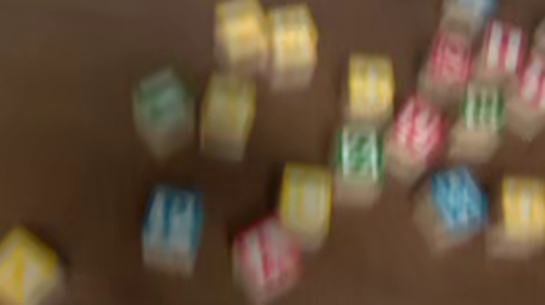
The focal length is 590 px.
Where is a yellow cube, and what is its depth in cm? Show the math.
Pixel: (242, 24)
Opposite edges: (217, 32), (267, 32)
Span in the image = 267 - 217 = 50 px
Physical span ~ 3.5 cm
Depth = focal length * physical span / span in the image = 590 * 3.5 / 50 = 41.3 cm
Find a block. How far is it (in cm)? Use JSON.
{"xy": [20, 273], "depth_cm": 31.5}
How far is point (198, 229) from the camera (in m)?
0.342
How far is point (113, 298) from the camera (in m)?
0.344
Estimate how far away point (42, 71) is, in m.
0.407
